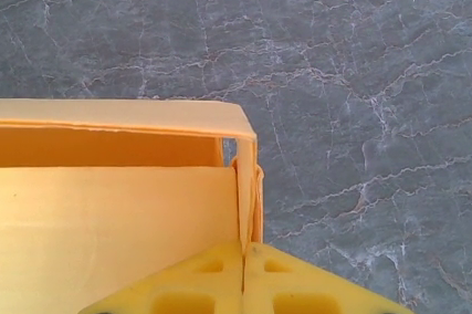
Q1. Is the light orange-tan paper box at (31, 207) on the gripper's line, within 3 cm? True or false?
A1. False

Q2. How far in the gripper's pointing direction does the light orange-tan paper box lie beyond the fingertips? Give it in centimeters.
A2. 0.5 cm

